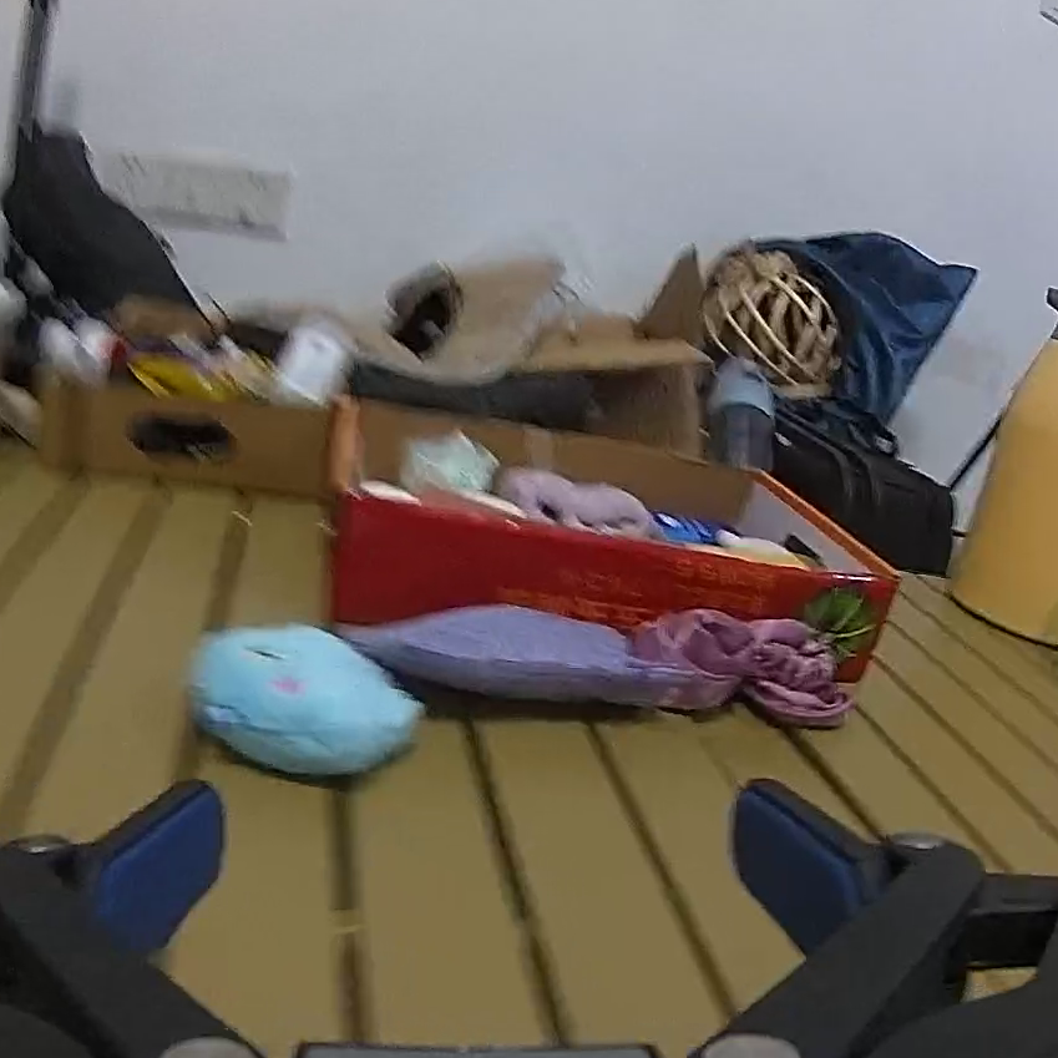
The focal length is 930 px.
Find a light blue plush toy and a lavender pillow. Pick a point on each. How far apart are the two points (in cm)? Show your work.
Light blue plush toy: at (299, 699), depth ≈ 34.6 cm
Lavender pillow: at (500, 652), depth ≈ 40.4 cm
Gap across the image ≈ 7.8 cm
Depth gap = 40.4 − 34.6 = 5.8 cm
Total distance = √(gap across the image² + depth gap²) = √(7.8² + 5.8²) = 9.7 cm
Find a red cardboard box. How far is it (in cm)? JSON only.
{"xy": [587, 578], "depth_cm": 49.0}
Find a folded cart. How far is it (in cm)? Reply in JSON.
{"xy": [50, 170], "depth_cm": 87.4}
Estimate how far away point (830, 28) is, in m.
1.16
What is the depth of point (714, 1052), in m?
0.06
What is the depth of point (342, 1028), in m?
0.24
